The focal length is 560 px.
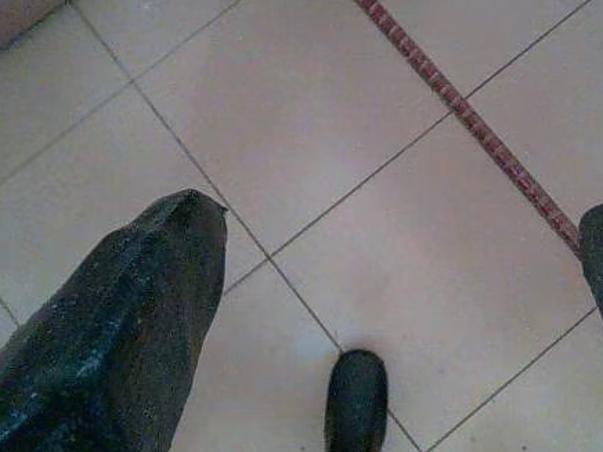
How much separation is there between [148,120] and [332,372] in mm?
400

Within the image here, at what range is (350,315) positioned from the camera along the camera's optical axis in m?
0.684

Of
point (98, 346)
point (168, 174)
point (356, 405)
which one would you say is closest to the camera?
point (98, 346)

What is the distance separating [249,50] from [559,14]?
41.4cm

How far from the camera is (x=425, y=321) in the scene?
671 millimetres

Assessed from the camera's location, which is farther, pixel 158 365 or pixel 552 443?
pixel 552 443

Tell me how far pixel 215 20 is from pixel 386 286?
0.419m

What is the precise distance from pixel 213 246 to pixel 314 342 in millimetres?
606

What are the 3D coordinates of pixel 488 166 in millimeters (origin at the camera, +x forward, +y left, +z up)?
(675, -237, 75)

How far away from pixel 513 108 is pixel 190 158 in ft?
1.390

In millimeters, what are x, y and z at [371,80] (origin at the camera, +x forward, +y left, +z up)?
(702, -91, 190)

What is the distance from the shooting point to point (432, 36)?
0.696m

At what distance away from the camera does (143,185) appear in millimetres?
731

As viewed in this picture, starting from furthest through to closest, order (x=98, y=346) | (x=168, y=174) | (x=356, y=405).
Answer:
(x=168, y=174), (x=356, y=405), (x=98, y=346)

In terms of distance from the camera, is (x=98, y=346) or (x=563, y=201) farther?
(x=563, y=201)

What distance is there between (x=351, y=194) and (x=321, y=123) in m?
0.100

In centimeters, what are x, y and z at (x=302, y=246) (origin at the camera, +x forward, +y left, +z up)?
(69.8, -0.1, -2.5)

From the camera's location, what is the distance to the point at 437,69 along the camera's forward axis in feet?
2.266

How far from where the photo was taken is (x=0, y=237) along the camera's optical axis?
750mm

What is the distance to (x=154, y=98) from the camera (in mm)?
738

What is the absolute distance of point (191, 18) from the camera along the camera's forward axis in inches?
29.06

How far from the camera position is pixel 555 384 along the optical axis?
64.5 cm

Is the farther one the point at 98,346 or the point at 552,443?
the point at 552,443
